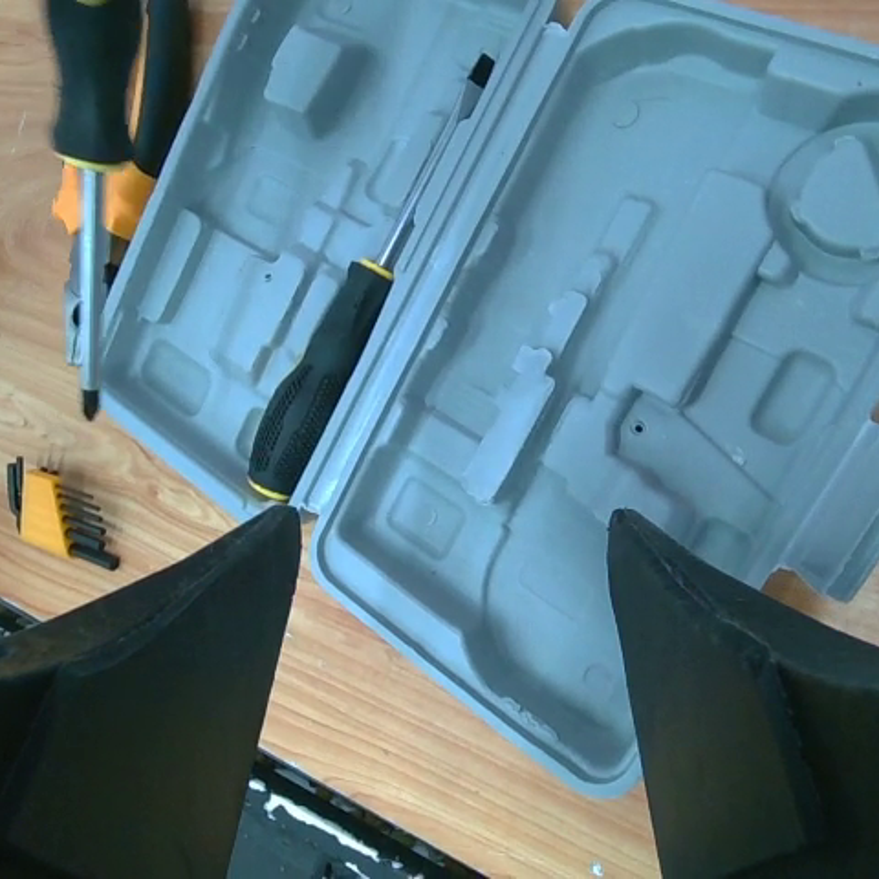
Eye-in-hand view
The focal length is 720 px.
Question: fingertips to the black-and-yellow screwdriver at (94, 32), forward component along the tool axis only?
Answer: 76 mm

Question: pointing line of jaws within 30 mm of the grey case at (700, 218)
True or false?
Answer: false

Question: sideways move needed to align with the black-and-yellow screwdriver at (94, 32)?
Answer: left by 74 mm

